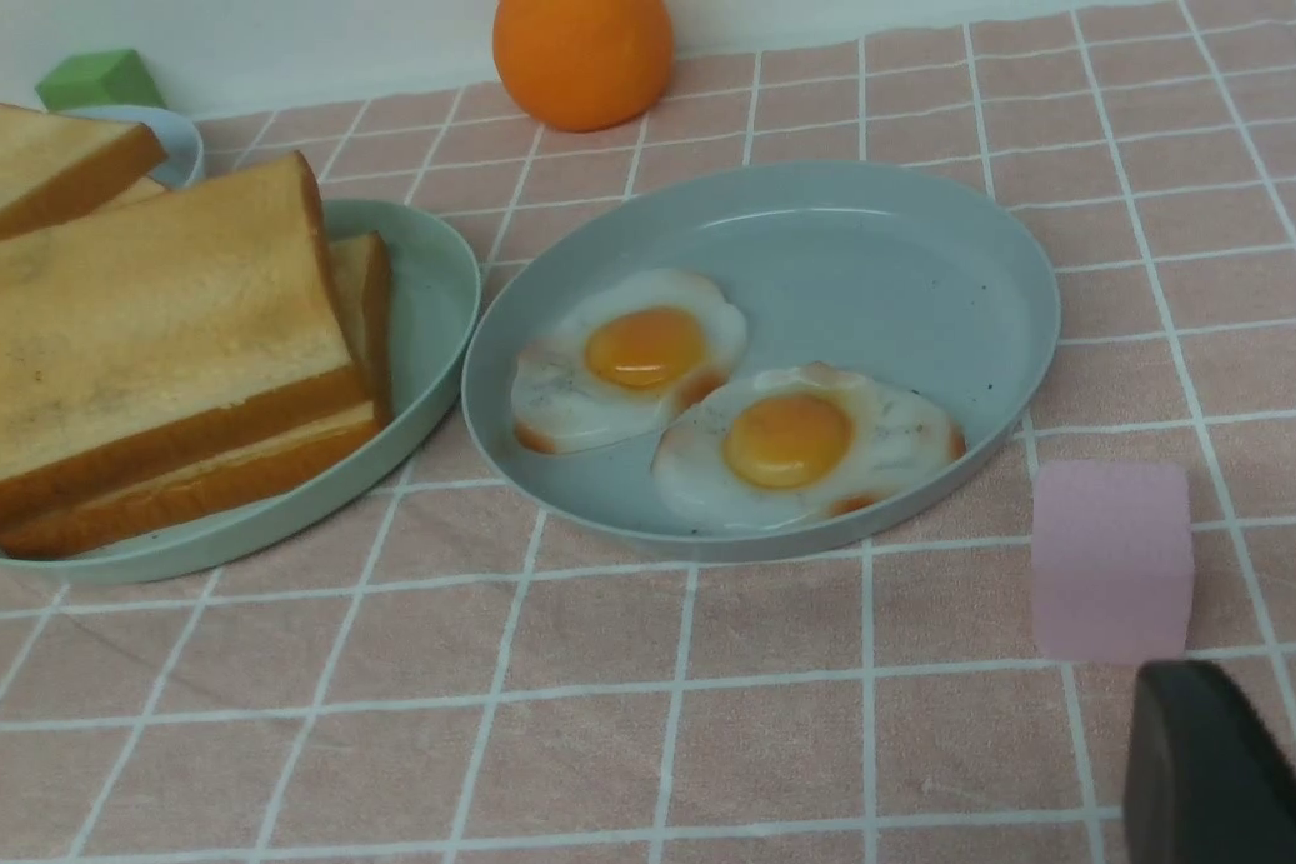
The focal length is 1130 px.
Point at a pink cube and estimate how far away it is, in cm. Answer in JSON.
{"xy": [1112, 535], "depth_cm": 25.9}
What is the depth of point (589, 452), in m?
0.350
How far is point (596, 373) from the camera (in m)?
0.370
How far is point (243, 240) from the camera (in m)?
0.379
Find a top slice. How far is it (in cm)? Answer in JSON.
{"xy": [69, 160], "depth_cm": 46.7}
